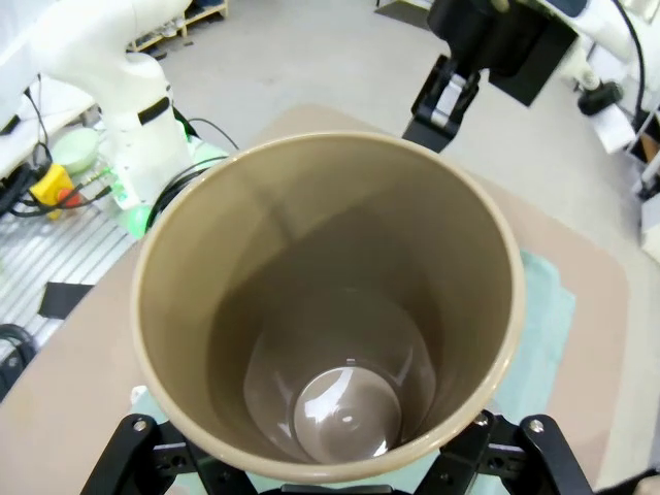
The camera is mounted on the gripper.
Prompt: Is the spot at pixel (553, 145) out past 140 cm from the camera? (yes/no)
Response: Yes.

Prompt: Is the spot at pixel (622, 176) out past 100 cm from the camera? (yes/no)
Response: Yes.

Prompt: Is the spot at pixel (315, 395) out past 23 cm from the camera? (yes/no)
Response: No.

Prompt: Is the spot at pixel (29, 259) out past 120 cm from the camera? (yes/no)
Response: No.

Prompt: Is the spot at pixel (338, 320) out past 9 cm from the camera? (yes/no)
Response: Yes.

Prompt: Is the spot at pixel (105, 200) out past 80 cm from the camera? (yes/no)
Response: No.

